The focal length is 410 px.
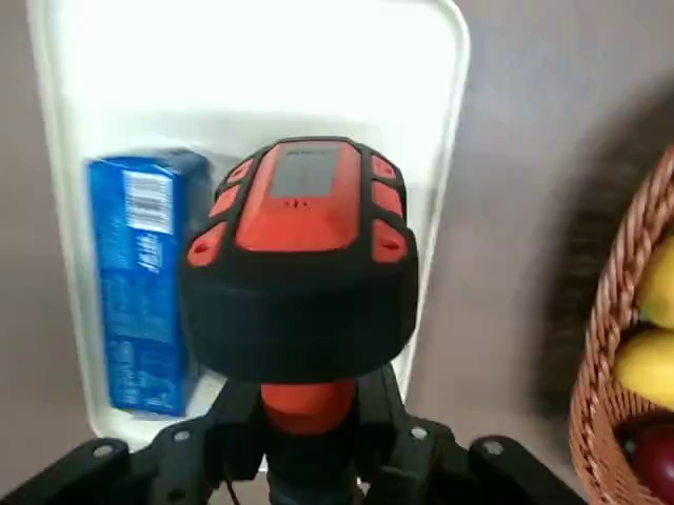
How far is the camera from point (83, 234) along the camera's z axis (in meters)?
0.30

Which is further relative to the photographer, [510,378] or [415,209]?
[510,378]

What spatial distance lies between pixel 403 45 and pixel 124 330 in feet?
0.81

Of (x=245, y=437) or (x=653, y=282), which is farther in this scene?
(x=653, y=282)

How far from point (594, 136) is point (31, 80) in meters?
0.36

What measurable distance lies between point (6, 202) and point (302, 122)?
0.751 feet

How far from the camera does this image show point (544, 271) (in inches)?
11.20

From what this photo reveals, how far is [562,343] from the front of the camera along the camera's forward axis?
0.30 m

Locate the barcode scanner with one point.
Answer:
(301, 253)

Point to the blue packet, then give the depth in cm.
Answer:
(138,283), 24.7 cm

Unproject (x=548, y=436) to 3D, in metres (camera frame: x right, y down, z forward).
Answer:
(0.171, 0.148, 0.332)

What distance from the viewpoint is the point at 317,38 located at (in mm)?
245

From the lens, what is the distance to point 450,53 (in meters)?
0.24

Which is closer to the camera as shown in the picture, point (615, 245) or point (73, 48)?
point (615, 245)

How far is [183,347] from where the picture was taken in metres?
0.27

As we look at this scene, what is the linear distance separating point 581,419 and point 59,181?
0.39 metres

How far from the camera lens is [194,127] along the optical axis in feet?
0.88

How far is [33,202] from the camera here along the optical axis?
0.30m

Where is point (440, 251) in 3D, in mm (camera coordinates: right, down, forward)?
(70, -3, 285)
